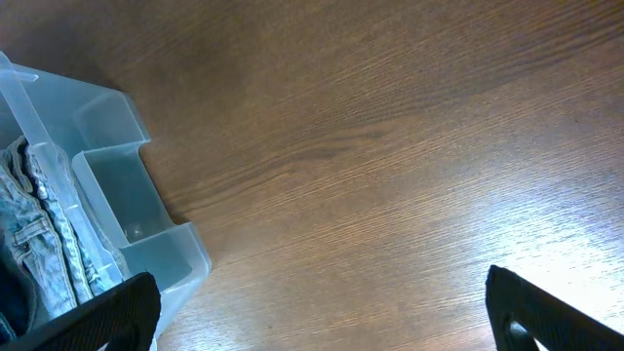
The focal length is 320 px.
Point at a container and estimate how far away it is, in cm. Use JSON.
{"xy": [76, 115], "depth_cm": 36.1}
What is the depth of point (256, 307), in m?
0.37
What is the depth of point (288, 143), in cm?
33.1
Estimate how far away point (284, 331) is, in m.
0.37
